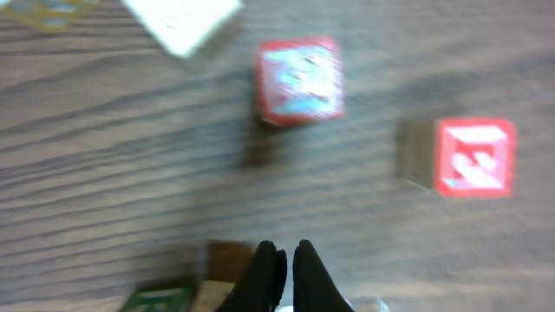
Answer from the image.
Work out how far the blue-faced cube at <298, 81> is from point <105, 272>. 5.3 in
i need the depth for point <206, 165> 5.4 in
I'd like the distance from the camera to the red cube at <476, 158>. 4.3 in
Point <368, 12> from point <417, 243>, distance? 4.6 in
